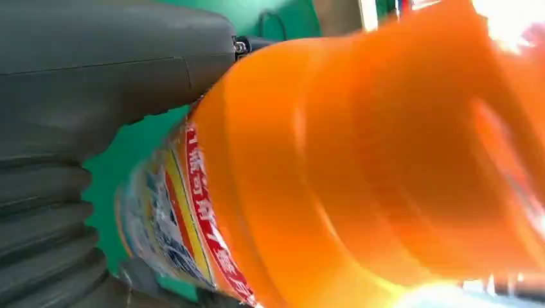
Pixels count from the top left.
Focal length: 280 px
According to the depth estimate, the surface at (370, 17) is 60.0 cm from the camera.
